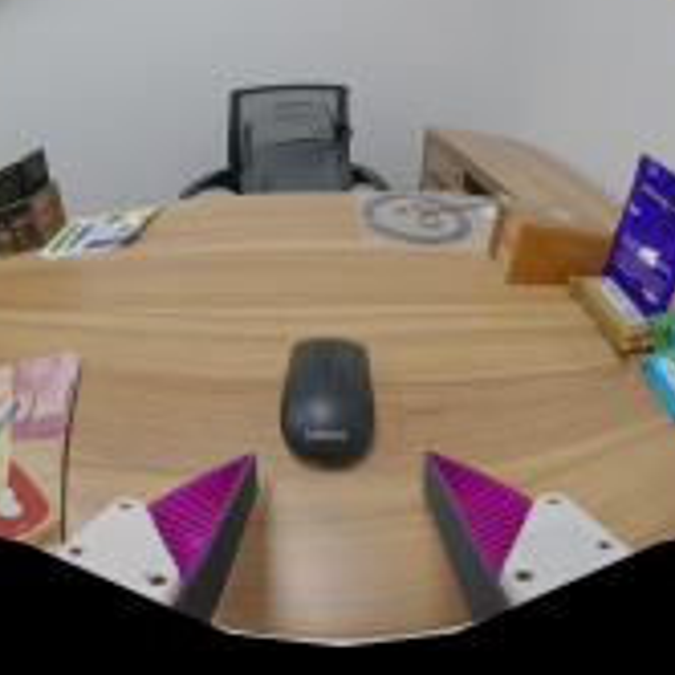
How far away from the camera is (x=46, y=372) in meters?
0.248

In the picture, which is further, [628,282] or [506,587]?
[628,282]

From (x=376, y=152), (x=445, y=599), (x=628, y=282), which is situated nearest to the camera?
(x=445, y=599)

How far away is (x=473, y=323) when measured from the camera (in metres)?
0.317

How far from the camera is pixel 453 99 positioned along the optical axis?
4.188ft

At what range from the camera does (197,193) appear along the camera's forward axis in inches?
38.67

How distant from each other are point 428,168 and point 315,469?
119.9 cm

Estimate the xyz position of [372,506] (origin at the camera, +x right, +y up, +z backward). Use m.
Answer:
(0.020, -0.101, -0.196)

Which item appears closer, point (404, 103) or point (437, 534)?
point (437, 534)

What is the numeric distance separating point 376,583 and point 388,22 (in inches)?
67.24

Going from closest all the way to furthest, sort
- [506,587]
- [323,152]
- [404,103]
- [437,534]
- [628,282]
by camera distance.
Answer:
[506,587] < [437,534] < [628,282] < [323,152] < [404,103]

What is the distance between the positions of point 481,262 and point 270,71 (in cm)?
139.4

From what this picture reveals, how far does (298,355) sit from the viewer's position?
0.256 meters

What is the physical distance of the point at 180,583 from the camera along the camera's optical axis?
6.7 cm

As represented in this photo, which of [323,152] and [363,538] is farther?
[323,152]

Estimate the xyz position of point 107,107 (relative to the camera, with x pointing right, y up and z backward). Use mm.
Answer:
(-1140, 1110, -1171)

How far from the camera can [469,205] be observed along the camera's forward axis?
0.521 meters

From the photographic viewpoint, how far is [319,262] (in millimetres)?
382

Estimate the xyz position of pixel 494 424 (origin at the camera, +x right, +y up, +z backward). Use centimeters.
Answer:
(11.4, -6.5, -23.7)

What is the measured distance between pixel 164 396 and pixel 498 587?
0.251 m

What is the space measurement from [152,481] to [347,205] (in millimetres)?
443

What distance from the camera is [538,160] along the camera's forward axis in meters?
0.889

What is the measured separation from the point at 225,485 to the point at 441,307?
0.264 meters
